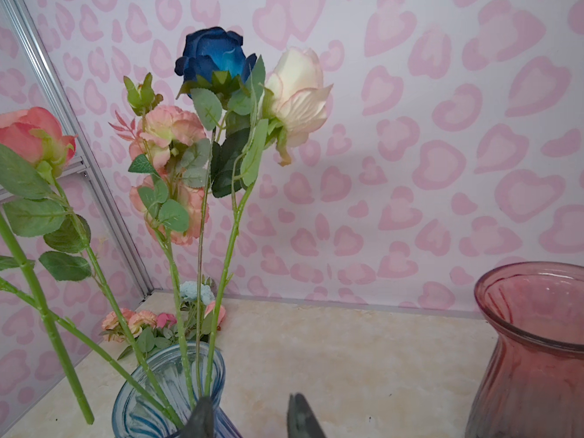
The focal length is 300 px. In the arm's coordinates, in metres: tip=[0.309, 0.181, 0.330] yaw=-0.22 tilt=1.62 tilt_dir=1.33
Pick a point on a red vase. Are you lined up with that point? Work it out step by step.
Red vase: at (569, 317)
Going straight down, the gripper lands: below the picture
Error right in the picture ≈ 0.238 m
Error up in the picture ≈ 0.129 m
Picture right, in the arm's axes = (cos(yaw), sin(yaw)) = (cos(-0.22), sin(-0.22)) = (0.976, -0.218)
Picture up, in the arm's axes = (-sin(yaw), cos(yaw)) = (0.218, 0.976)
Move = error right · picture right + error up · picture up = 0.238 · (0.976, -0.218) + 0.129 · (0.218, 0.976) = (0.260, 0.074) m
Goal = tip + move = (0.309, 0.181) + (0.260, 0.074) = (0.569, 0.255) m
Length of the move = √(0.260² + 0.074²) = 0.270 m
Lined up (within 0.02 m)? 0.270 ≥ 0.02, so no
